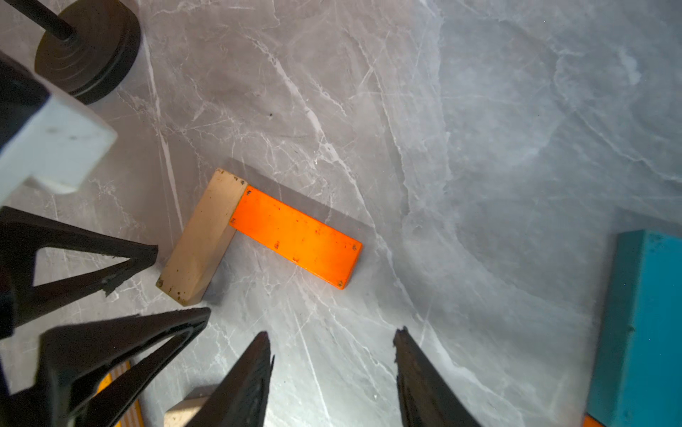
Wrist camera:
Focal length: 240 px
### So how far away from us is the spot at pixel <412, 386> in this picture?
0.075m

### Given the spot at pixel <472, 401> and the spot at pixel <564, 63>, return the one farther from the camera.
the spot at pixel <564, 63>

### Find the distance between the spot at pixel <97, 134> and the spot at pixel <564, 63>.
0.256m

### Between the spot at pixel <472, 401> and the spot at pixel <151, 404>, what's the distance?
0.206m

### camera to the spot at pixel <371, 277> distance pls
0.153m

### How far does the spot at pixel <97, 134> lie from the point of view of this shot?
0.086m

